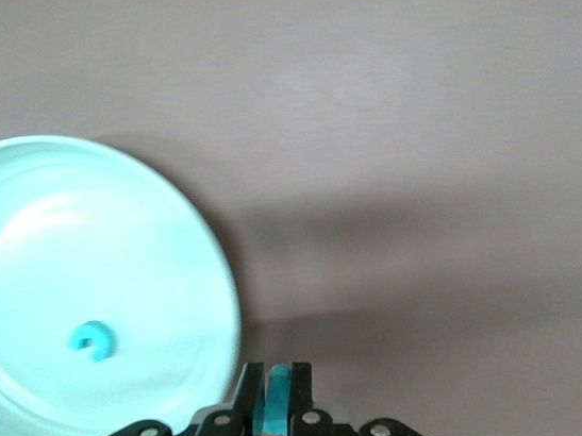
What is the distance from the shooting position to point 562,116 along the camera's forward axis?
209 millimetres

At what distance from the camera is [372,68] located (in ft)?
0.71

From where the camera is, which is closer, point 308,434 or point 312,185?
point 308,434

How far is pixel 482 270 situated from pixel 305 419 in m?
0.15

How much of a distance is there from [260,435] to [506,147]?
18.4 centimetres

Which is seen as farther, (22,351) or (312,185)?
(22,351)

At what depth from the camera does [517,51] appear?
20.8 cm

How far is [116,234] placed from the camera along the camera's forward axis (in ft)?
0.78

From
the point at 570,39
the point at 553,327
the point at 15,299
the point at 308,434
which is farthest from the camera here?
the point at 15,299

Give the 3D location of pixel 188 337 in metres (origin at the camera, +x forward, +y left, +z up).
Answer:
(0.239, 0.059, -0.070)

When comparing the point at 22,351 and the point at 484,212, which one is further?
the point at 22,351

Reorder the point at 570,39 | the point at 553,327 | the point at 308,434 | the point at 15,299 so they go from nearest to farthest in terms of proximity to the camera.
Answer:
the point at 308,434 < the point at 570,39 < the point at 553,327 < the point at 15,299

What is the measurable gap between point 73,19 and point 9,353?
0.20 meters

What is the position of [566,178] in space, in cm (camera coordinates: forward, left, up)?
(21.3, -14.6, 2.1)

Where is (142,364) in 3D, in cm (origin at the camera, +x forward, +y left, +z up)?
(24.7, 8.9, -8.8)

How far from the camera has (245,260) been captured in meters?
0.24

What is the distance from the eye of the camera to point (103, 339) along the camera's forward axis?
0.24 m

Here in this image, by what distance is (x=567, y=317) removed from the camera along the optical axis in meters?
0.22

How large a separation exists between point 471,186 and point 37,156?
9.29 inches

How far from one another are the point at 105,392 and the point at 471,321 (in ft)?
0.73

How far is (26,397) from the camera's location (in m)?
0.26

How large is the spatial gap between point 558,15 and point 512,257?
0.409ft

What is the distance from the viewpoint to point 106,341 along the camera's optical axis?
246 millimetres
